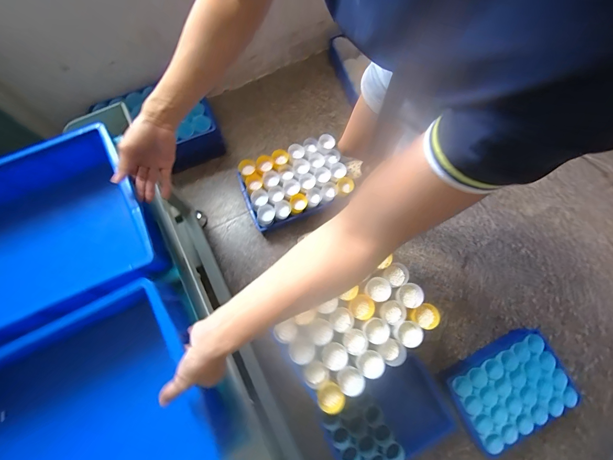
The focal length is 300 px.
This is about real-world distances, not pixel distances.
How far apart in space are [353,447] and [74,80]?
1.480m

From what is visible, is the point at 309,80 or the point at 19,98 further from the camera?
the point at 309,80

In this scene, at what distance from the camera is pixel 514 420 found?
977 mm

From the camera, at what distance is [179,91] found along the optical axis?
0.443 metres

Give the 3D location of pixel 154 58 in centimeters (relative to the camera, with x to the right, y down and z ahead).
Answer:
(-56.5, -63.7, 111.1)

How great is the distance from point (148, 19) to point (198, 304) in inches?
39.71

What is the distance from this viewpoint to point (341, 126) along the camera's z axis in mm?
1306

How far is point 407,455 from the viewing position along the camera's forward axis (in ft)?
3.057

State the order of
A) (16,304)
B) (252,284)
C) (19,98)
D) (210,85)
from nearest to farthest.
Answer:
1. (252,284)
2. (210,85)
3. (16,304)
4. (19,98)

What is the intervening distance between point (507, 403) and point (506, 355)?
152 millimetres

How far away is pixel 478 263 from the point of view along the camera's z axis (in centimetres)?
119.1

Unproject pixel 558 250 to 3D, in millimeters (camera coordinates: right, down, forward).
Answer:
(1014, 81, 1205)

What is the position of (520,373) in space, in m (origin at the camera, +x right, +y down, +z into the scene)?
(0.717, 0.482, 1.002)

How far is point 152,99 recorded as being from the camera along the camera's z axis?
44.7 centimetres

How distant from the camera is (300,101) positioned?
132.7 centimetres

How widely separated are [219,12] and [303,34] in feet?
3.193

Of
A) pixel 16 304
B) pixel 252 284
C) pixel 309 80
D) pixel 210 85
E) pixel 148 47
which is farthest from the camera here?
pixel 309 80

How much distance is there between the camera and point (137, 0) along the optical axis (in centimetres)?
95.2

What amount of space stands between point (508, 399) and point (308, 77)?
1.475m

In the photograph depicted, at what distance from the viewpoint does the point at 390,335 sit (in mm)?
753

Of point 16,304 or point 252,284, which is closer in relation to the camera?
point 252,284

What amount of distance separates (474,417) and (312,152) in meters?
1.056
